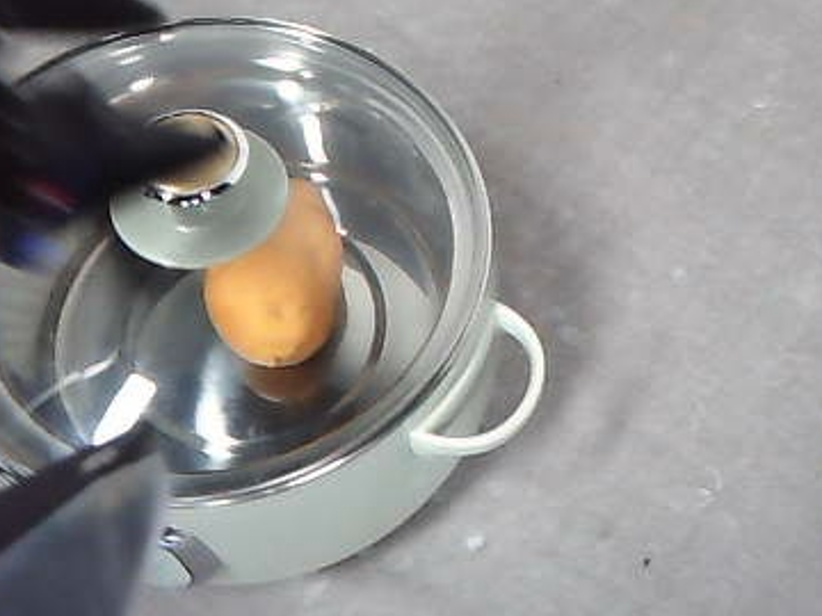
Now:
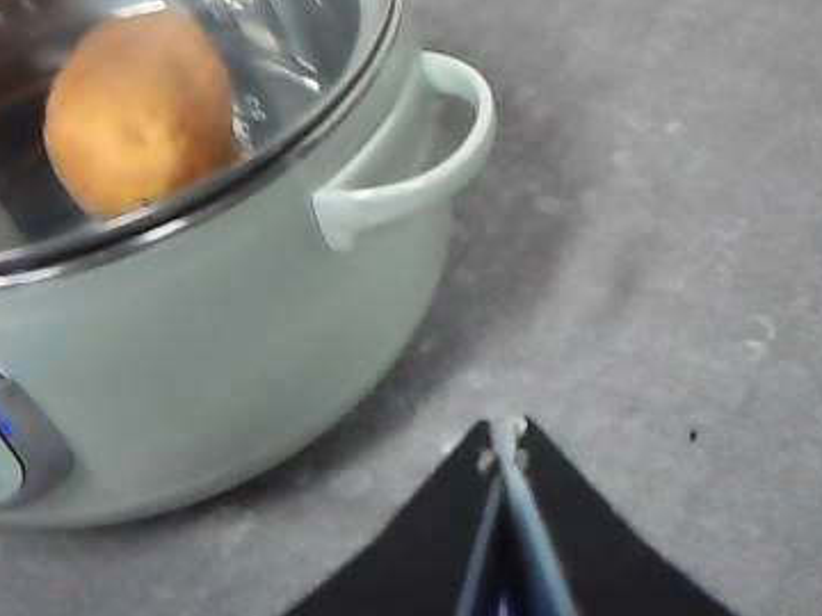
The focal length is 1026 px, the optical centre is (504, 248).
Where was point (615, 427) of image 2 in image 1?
[592, 546]
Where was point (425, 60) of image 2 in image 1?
[498, 307]
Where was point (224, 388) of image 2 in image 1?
[329, 532]
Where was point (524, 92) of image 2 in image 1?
[564, 214]
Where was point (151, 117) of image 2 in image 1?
[288, 300]
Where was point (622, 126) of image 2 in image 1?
[639, 266]
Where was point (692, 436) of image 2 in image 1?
[646, 563]
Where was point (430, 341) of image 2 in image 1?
hidden
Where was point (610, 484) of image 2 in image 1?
[582, 592]
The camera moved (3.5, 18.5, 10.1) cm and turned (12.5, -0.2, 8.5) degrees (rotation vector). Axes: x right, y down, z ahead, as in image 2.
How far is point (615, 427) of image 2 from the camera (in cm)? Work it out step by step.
In image 1: (592, 546)
Lens distortion: small
Corrected for the turn = (592, 546) rotated by (-12.5, 0.2, -8.5) degrees = (669, 790)
Disparity in y = 790 - 427 = 363 px
Pixels from centre = 790 - 248 = 542 px
Depth = (focal length · move down - pixels from centre · move ahead) / disparity = (1026 · 18.5 - 542 · 10.1) / 363 = (18981 - 5474.2) / 363 = 13506.8 / 363 = 37.2 cm
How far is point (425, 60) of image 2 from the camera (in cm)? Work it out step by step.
In image 1: (498, 307)
Lens distortion: small
Corrected for the turn = (498, 307) rotated by (-12.5, 0.2, -8.5) degrees = (528, 537)
Disparity in y = 537 - 60 = 477 px
Pixels from centre = 537 - 248 = 289 px
Depth = (focal length · move down - pixels from centre · move ahead) / disparity = (1026 · 18.5 - 289 · 10.1) / 477 = (18981 - 2918.9) / 477 = 16062.1 / 477 = 33.7 cm
